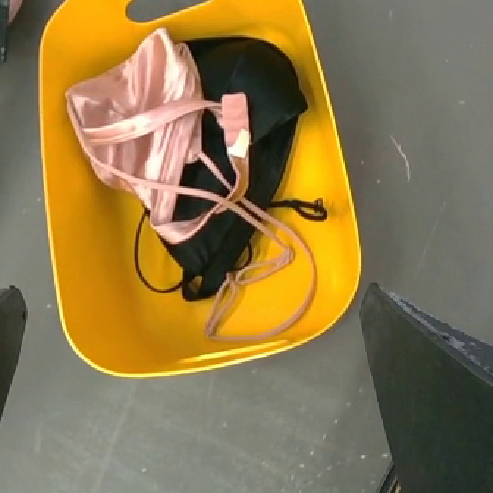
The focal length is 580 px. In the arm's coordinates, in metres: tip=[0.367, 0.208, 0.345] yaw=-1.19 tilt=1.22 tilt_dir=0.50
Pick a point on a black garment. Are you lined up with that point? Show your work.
Black garment: pixel (258, 107)
Spot straight below the gripper: (322, 377)
Offset right in the picture ≈ -0.031 m
Offset up in the picture ≈ 0.202 m
Picture right, in the arm's axes = (cos(yaw), sin(yaw)) = (cos(-1.19), sin(-1.19)) = (0.372, -0.928)
Picture up, in the arm's axes = (-sin(yaw), cos(yaw)) = (0.928, 0.372)
Move = offset right * picture right + offset up * picture up = -0.031 * (0.372, -0.928) + 0.202 * (0.928, 0.372) = (0.176, 0.104) m
Goal = tip + move = (0.367, 0.208) + (0.176, 0.104) = (0.543, 0.312) m
Length of the move = sqrt(0.176^2 + 0.104^2) = 0.204 m
Lined up (within 0.02 m)? 0.204 >= 0.02, so no
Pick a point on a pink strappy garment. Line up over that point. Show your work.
Pink strappy garment: pixel (141, 129)
Spot straight below the gripper: (322, 377)
Offset right in the picture ≈ -0.118 m
Offset up in the picture ≈ 0.181 m
Picture right, in the arm's axes = (cos(yaw), sin(yaw)) = (cos(-1.19), sin(-1.19)) = (0.372, -0.928)
Picture up, in the arm's axes = (-sin(yaw), cos(yaw)) = (0.928, 0.372)
Move = offset right * picture right + offset up * picture up = -0.118 * (0.372, -0.928) + 0.181 * (0.928, 0.372) = (0.124, 0.177) m
Goal = tip + move = (0.367, 0.208) + (0.124, 0.177) = (0.491, 0.385) m
Length of the move = sqrt(0.124^2 + 0.177^2) = 0.216 m
Lined up already (within 0.02 m)? 0.216 >= 0.02, so no
